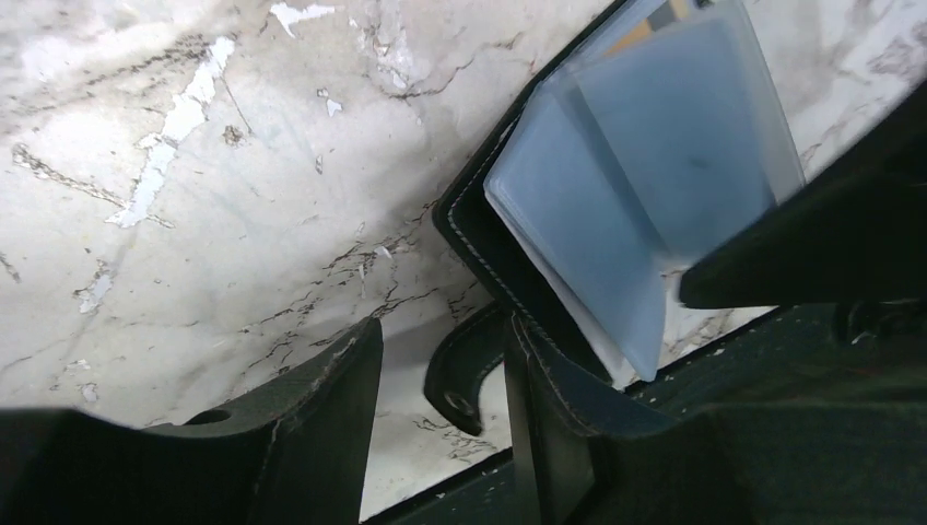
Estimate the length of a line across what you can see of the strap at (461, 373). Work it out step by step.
Real size ≈ 4.6 cm
Opposite edges: (449, 421), (479, 309)
Size in pixels = √((479 − 449)² + (421 − 309)²) = 116 px
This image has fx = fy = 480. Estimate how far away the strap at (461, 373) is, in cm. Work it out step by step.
Distance = focal length × real size ÷ size in pixels = 480 × 4.6 ÷ 116 = 19.0 cm
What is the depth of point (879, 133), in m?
0.119
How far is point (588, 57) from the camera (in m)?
0.168
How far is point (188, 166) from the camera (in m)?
0.135
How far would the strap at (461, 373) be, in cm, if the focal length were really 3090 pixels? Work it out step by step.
Distance = focal length × real size ÷ size in pixels = 3090 × 4.6 ÷ 116 = 122.5 cm
